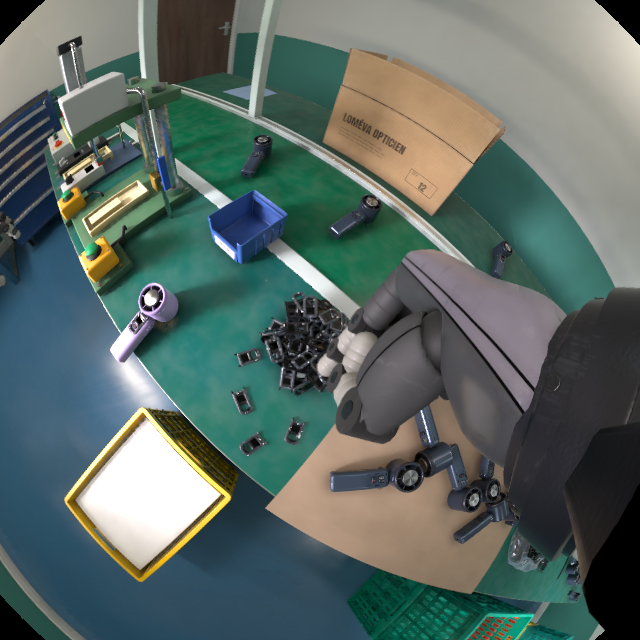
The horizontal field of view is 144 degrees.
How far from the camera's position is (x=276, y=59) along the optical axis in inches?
60.81

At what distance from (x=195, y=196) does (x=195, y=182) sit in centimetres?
6.2

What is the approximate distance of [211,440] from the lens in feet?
1.210

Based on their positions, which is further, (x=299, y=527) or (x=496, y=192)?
(x=496, y=192)

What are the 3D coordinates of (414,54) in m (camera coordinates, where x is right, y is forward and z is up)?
(0.673, 1.000, 1.891)

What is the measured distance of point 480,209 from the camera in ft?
5.341

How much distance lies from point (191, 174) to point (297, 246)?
1.295 feet

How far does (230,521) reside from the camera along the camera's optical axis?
0.853 meters

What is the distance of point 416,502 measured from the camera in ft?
1.308

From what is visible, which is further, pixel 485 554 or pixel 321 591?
pixel 321 591

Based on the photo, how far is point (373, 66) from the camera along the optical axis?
0.441 meters

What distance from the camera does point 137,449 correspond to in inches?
24.79

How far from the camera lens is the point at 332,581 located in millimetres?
805

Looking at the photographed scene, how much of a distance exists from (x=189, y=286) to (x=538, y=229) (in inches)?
87.75

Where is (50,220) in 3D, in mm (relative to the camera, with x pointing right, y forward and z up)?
(-2169, 1090, 801)

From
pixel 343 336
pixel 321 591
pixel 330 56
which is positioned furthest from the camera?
pixel 330 56

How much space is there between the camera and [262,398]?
418 mm

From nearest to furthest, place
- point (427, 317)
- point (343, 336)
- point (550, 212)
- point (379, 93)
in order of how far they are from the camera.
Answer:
point (427, 317) < point (343, 336) < point (379, 93) < point (550, 212)

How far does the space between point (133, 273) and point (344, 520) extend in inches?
25.47

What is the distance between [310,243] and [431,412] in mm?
449

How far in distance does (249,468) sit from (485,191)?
2182 millimetres

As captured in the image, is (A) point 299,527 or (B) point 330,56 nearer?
(A) point 299,527

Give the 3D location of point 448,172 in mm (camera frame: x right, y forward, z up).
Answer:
(373, 585, 428)
